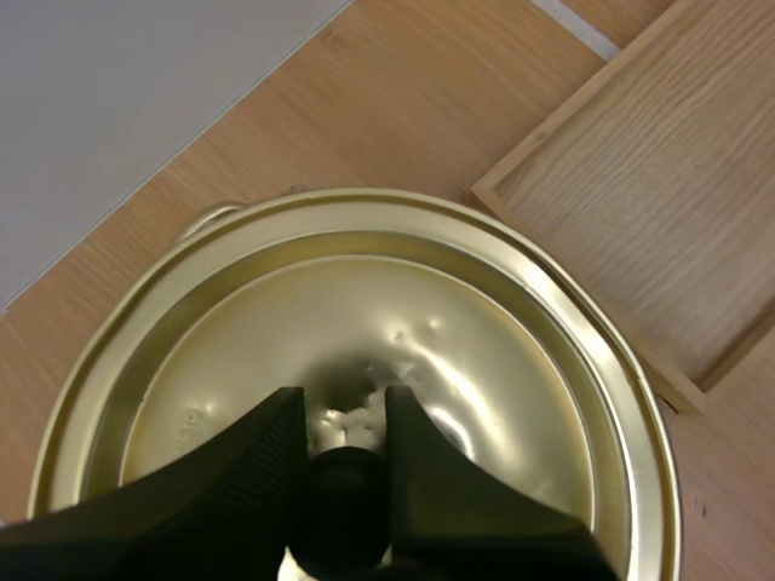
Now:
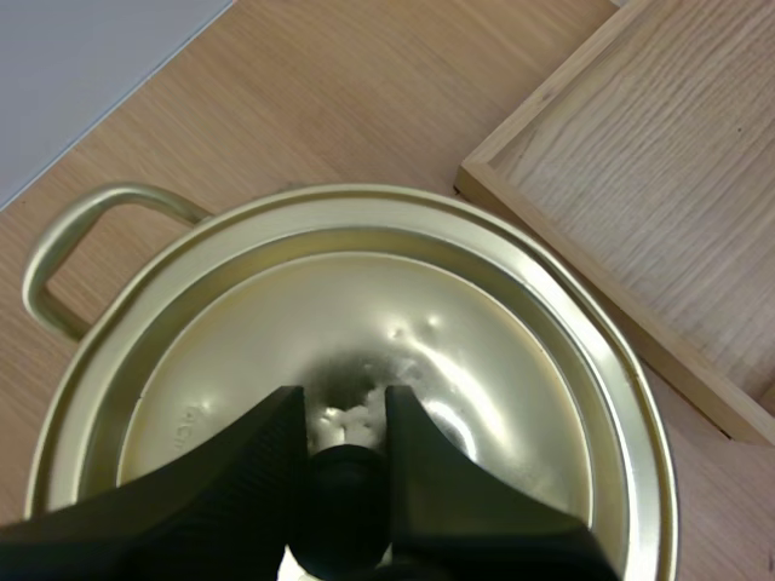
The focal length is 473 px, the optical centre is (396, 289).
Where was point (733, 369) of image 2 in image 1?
[680, 357]
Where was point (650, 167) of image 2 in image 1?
[624, 195]
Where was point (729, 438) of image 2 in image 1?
[677, 413]
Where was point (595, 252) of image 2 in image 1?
[575, 261]
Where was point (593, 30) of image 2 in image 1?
[585, 80]
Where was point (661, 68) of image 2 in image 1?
[637, 114]
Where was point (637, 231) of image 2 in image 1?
[610, 246]
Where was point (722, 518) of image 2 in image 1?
hidden
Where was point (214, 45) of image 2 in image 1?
[278, 86]
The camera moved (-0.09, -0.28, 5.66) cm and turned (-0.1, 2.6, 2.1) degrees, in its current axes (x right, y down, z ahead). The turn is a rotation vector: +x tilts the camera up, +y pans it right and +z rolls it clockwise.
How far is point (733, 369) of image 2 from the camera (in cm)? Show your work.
Same point in image 1: (680, 357)
Lens distortion: small
With the camera's turn undone = (680, 357) rotated by (0.1, -2.6, -2.1) degrees = (654, 345)
Parallax in x = 654 - 733 = -79 px
Pixels from centre = 654 - 396 = 258 px
Depth = (focal length × move right - pixels from centre × move ahead) / parallax = (473 × (-0.09) - 258 × 5.66) / (-79) = (-42.57 - 1460.28) / (-79) = -1502.85 / (-79) = 19.0 cm
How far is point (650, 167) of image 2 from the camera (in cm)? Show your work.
Same point in image 1: (624, 195)
Lens distortion: small
With the camera's turn undone = (624, 195) rotated by (0.1, -2.6, -2.1) degrees = (595, 188)
Parallax in x = 595 - 650 = -55 px
Pixels from centre = 595 - 396 = 199 px
Depth = (focal length × move right - pixels from centre × move ahead) / parallax = (473 × (-0.09) - 199 × 5.66) / (-55) = (-42.57 - 1126.34) / (-55) = -1168.91 / (-55) = 21.3 cm
